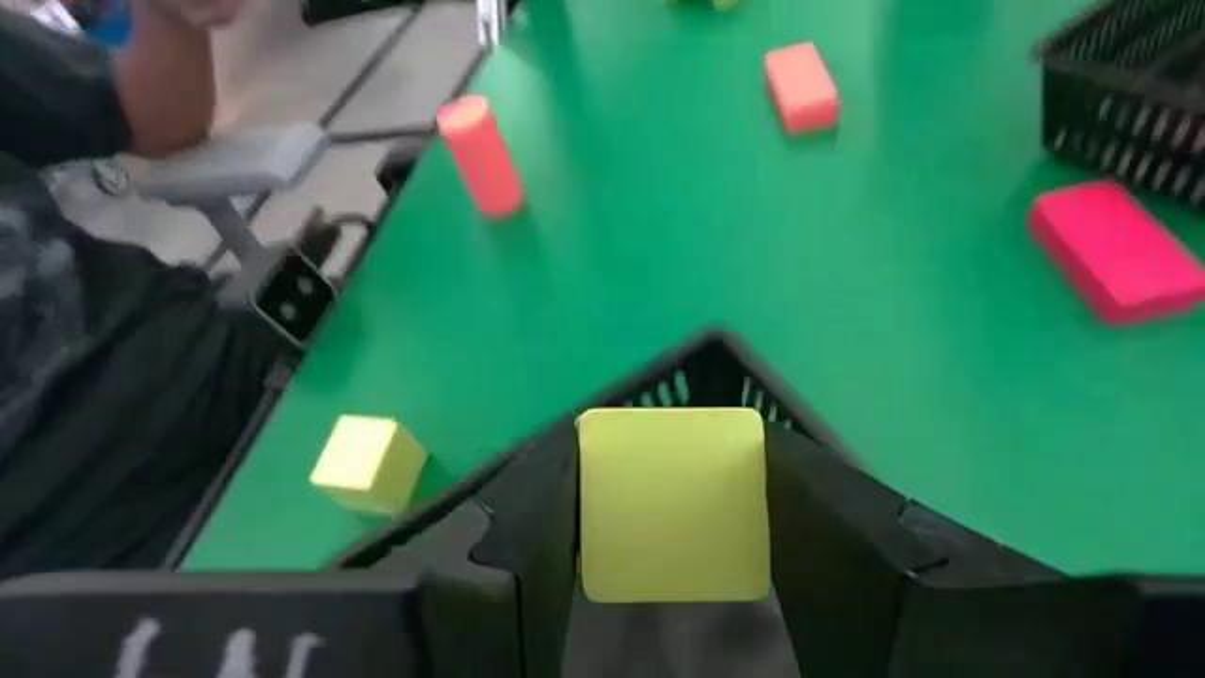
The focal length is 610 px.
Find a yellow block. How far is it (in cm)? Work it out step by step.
Pixel: (674, 518)
Endpoints: (672, 410), (676, 602)
Apparent size = √((676 - 672)² + (602 - 410)²) = 192 px
Physical size ≈ 3.0 cm
Distance from the camera = focal length × physical size / apparent size = 610 × 3.0 / 192 = 9.5 cm
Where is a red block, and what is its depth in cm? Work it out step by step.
Pixel: (1136, 274)
Endpoints: (1057, 191), (1171, 313)
Apparent size = √((1171 - 1057)² + (313 - 191)²) = 167 px
Physical size ≈ 6.3 cm
Distance from the camera = focal length × physical size / apparent size = 610 × 6.3 / 167 = 23.0 cm
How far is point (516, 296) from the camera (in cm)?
32.7
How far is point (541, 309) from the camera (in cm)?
31.5
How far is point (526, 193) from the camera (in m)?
0.384
